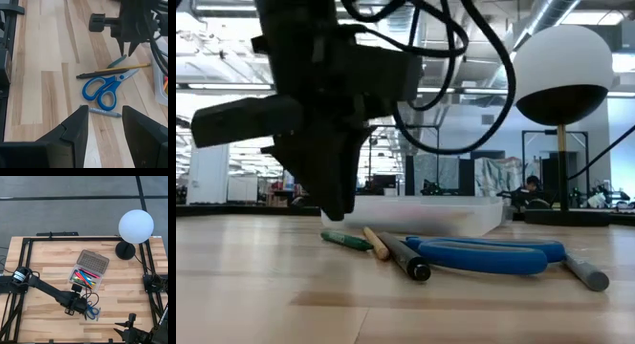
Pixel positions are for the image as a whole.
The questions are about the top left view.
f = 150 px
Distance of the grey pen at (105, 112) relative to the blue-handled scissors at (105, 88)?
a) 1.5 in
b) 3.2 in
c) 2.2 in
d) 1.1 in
c
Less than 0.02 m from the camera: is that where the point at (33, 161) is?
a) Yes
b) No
b
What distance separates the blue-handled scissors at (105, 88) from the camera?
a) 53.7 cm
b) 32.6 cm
b
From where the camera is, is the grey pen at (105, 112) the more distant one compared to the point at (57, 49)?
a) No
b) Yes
a
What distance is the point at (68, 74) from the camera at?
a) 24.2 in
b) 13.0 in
b
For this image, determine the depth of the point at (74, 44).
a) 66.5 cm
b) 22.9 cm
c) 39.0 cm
c
